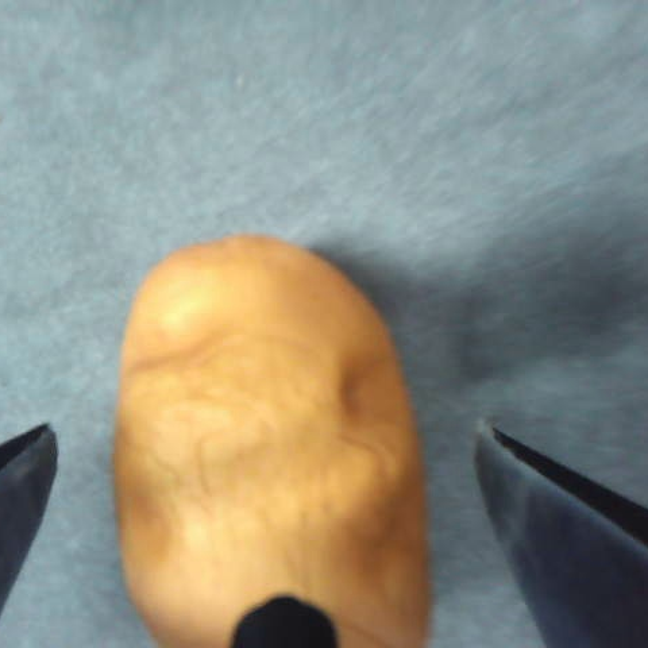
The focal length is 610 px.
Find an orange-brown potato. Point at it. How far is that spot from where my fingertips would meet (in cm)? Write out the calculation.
Where the fingertips would meet: at (276, 439), depth ≈ 13.4 cm
Orange-brown potato: at (266, 432), depth ≈ 9.5 cm
Ahead = object depth - fingertip depth = 9.5 - 13.4 = -3.9 cm
Right of the fingertips ≈ -0.1 cm
Down from the fingertips ≈ -0.9 cm
Total distance = sqrt(ahead^2 + right^2 + down^2) = sqrt((-3.9)^2 + (-0.1)^2 + (-0.9)^2) = 4.0 cm
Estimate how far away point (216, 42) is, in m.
0.152
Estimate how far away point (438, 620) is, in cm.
15.3
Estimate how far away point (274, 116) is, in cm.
15.2
